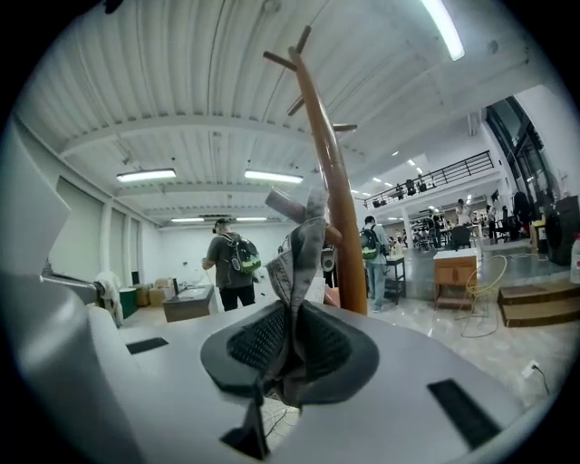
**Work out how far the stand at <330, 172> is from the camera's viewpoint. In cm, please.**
16.2cm

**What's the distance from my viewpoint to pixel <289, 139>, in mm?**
1881mm

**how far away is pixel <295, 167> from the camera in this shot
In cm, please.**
298.8cm

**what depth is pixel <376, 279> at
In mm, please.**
2022mm

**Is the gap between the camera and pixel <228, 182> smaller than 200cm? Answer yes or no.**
no

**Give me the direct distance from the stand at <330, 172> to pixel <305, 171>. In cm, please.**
341.1cm

